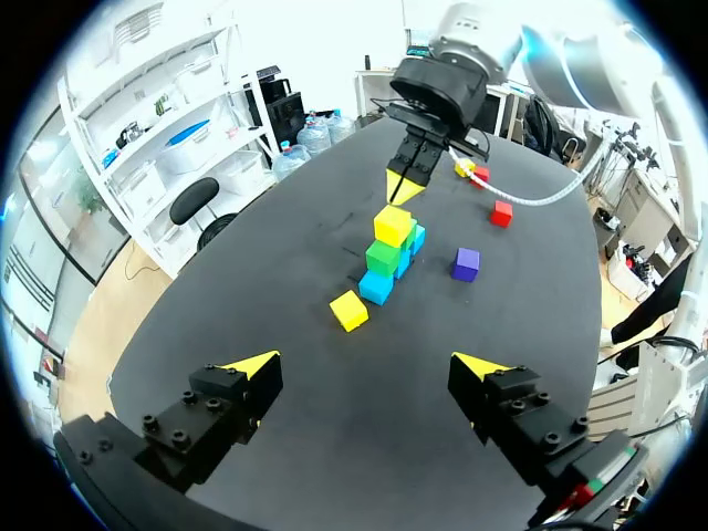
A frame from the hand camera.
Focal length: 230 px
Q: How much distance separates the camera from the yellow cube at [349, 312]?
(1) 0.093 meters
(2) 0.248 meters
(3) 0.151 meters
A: (2) 0.248 meters
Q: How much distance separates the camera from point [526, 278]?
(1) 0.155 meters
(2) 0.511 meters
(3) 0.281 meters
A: (3) 0.281 meters
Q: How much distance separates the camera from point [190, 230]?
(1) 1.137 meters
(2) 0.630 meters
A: (1) 1.137 meters
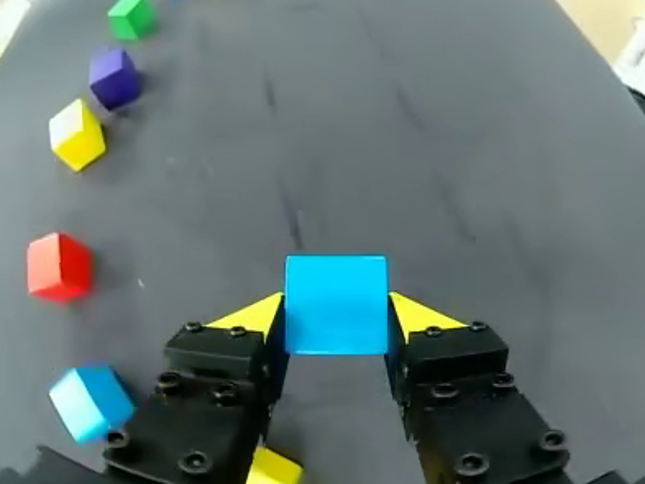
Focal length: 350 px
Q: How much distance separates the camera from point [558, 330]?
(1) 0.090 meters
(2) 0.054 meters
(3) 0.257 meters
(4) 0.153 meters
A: (4) 0.153 meters
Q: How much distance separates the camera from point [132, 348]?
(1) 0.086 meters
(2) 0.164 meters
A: (2) 0.164 meters
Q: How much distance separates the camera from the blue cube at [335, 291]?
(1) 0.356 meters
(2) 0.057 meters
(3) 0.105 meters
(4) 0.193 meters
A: (3) 0.105 meters
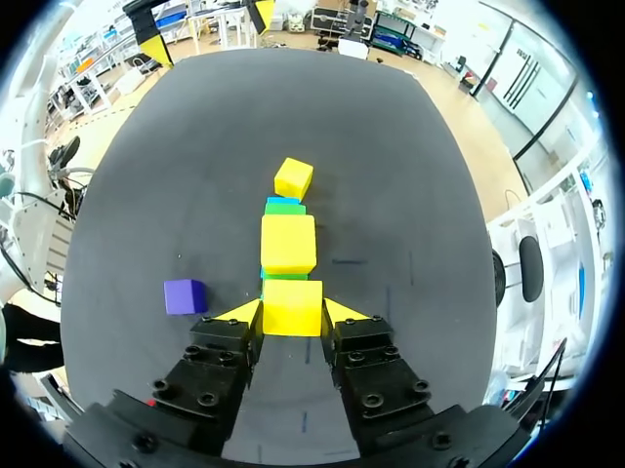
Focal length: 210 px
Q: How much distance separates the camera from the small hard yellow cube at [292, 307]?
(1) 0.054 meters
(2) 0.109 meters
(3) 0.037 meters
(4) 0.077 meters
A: (2) 0.109 meters
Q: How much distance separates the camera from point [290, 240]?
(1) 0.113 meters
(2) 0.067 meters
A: (1) 0.113 meters
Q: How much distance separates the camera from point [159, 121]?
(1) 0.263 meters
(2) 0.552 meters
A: (1) 0.263 meters
